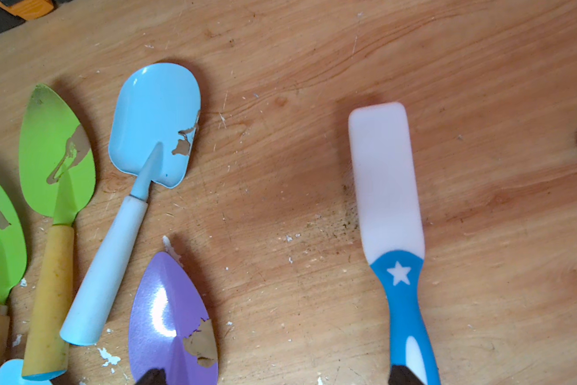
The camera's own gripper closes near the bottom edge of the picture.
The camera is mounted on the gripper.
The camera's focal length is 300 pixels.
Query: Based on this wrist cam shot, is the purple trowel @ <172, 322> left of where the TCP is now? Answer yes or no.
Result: yes
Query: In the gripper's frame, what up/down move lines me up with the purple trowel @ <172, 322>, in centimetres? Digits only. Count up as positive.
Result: -7.7
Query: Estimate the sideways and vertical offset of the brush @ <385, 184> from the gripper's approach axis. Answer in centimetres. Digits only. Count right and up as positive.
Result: +6.2, +2.2
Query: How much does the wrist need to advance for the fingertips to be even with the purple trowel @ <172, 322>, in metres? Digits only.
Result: 0.099
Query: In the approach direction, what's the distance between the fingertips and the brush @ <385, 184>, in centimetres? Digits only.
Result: 10.5
